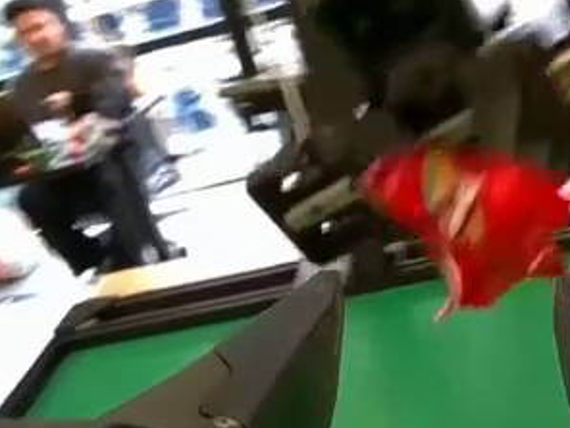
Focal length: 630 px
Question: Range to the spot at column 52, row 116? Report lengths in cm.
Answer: approx. 218.7 cm

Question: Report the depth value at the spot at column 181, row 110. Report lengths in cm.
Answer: approx. 348.8 cm

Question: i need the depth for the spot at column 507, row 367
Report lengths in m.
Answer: approx. 0.492 m

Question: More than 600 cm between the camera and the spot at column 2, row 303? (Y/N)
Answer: N

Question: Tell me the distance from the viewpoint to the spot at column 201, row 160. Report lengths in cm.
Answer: approx. 354.2 cm

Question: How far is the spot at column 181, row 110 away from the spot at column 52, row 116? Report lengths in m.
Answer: approx. 1.340 m

